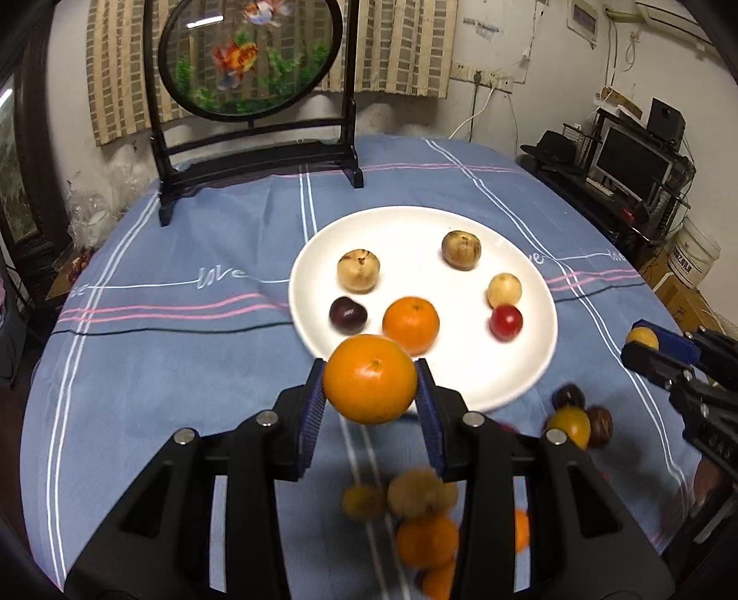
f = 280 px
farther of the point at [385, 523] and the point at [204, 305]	point at [204, 305]
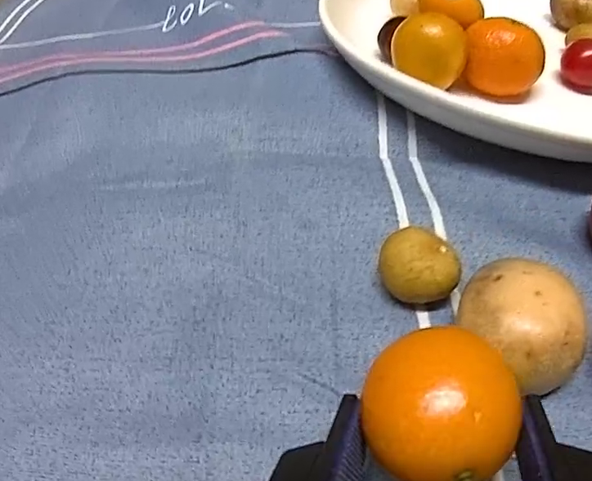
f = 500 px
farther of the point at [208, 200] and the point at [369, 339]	point at [208, 200]
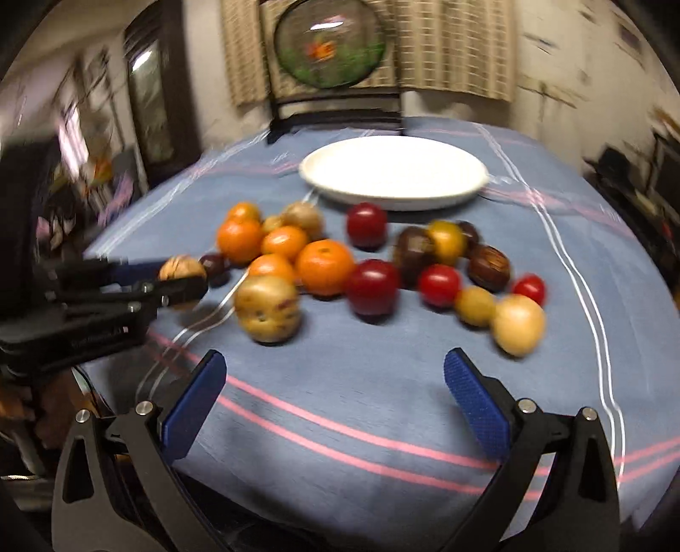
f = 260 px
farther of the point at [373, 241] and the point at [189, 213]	point at [189, 213]
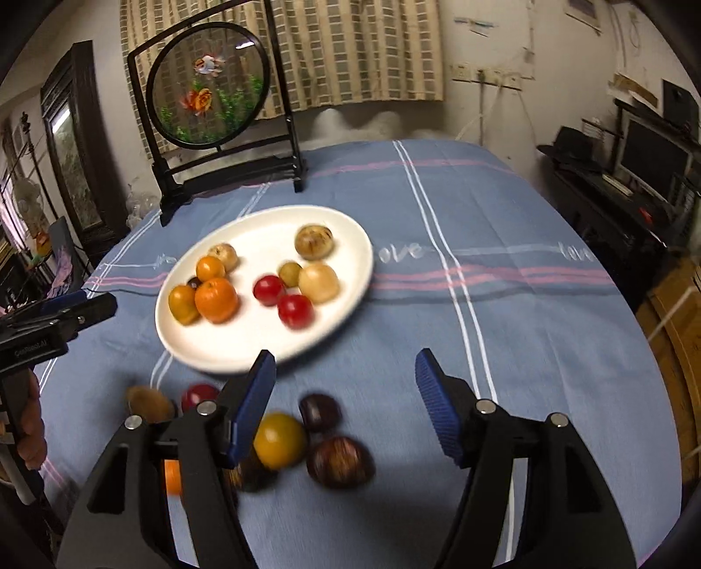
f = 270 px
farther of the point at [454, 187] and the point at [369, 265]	point at [454, 187]
